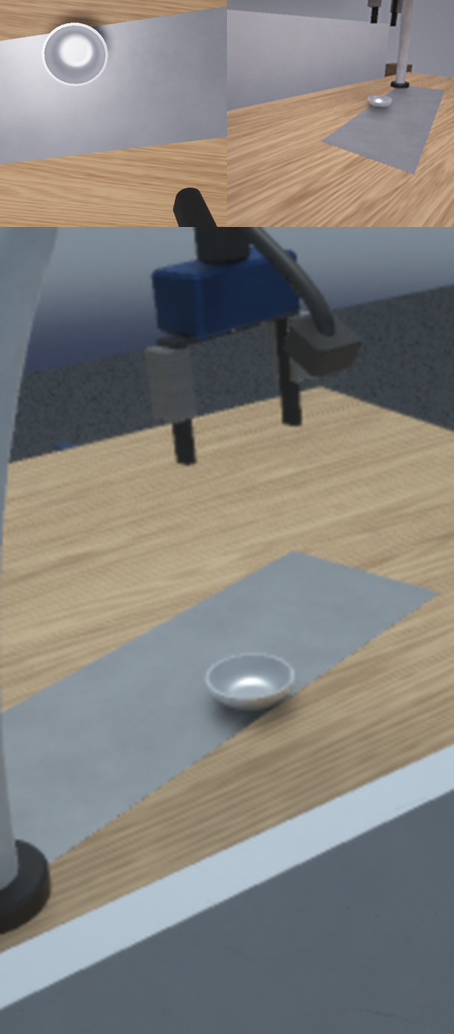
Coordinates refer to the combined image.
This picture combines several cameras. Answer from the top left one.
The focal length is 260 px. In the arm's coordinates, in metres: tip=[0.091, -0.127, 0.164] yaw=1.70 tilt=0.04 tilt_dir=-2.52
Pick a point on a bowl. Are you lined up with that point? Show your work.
Bowl: at (74, 54)
Where the gripper would land: (75, 46)
Error right in the image ≈ -0.002 m
Error up in the image ≈ -0.012 m
Image right, in the arm's axes = (cos(yaw), sin(yaw)) = (cos(1.70), sin(1.70)) = (-0.129, 0.992)
Image up, in the arm's axes = (-sin(yaw), cos(yaw)) = (-0.992, -0.129)
Move = error right * image right + error up * image up = -0.002 * (-0.129, 0.992) + (-0.012) * (-0.992, -0.129) = (0.012, 0.000) m
Goal = tip + move = (0.091, -0.127) + (0.012, 0.000) = (0.103, -0.127) m
Length of the move = sqrt(0.012^2 + 0.000^2) = 0.012 m
Lined up (within 0.02 m)? 0.012 < 0.02, so yes
